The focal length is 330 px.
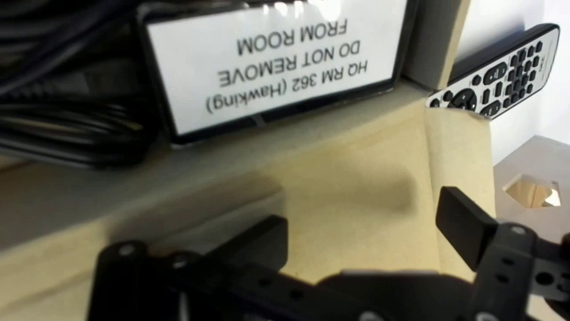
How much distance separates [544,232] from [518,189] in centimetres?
4.9

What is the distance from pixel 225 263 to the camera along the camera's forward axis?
0.101 metres

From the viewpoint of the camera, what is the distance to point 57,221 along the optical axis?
101mm

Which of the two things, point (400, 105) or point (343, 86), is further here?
point (400, 105)

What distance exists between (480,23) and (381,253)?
0.554ft

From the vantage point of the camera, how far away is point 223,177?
118mm

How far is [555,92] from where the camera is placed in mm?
315

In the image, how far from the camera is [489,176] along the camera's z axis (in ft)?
0.609

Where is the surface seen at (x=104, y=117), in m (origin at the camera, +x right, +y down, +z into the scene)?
(-0.060, -0.015, 0.107)

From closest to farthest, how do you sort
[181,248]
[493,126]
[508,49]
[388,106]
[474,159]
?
[181,248] < [388,106] < [474,159] < [508,49] < [493,126]

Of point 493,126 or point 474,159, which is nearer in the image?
point 474,159

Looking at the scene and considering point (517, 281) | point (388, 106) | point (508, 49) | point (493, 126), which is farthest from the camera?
point (493, 126)

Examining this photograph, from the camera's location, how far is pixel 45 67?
94 millimetres

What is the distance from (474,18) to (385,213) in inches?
5.85

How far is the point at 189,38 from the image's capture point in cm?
9.0

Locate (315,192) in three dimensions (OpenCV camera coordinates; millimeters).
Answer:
(12, 13, 141)

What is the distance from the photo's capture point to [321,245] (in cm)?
15.4

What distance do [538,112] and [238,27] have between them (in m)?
0.339

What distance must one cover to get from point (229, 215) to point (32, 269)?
62 mm

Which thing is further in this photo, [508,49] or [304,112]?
[508,49]

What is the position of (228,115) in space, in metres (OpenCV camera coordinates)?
(-0.020, -0.016, 0.110)

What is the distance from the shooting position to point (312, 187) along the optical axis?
14.0 cm

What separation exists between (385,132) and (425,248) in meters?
0.083
